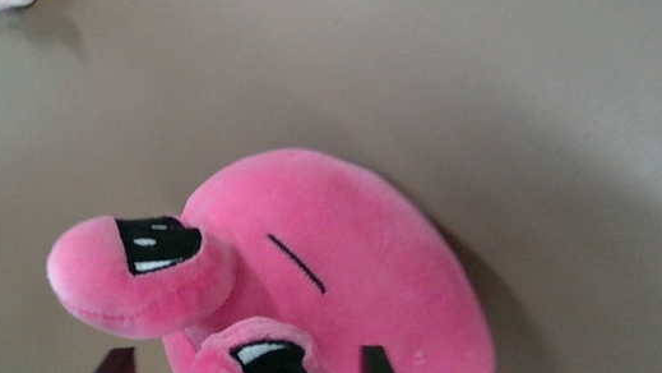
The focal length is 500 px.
Operator: Going left to right through the image, is the ear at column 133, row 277 the first of the ear and the pink toy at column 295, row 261 you would count?
Robot: yes
Operator: If the pink toy were pulled directly toward the ear, would it move to the right or left in the image?
Robot: left
